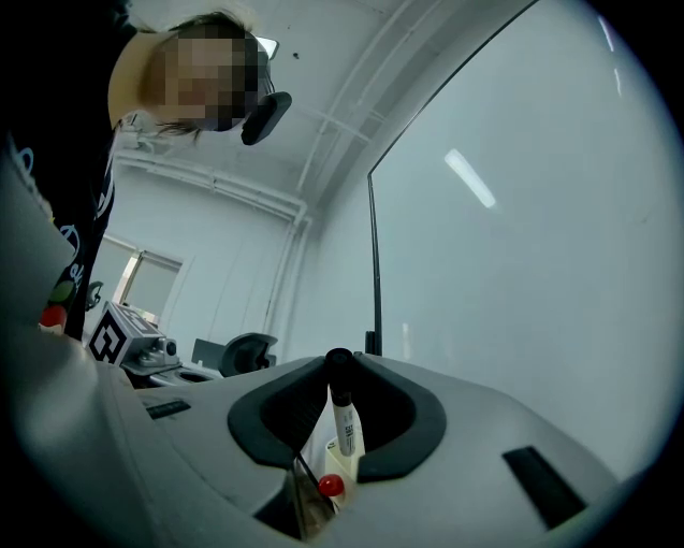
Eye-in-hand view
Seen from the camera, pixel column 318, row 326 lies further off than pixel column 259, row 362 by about 0.9 m.
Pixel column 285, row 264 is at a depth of 1.9 m.
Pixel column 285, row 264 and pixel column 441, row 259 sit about 1.9 m from each other.
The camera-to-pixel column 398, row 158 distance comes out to 0.4 m.
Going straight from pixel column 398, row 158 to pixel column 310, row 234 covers 2.1 m.
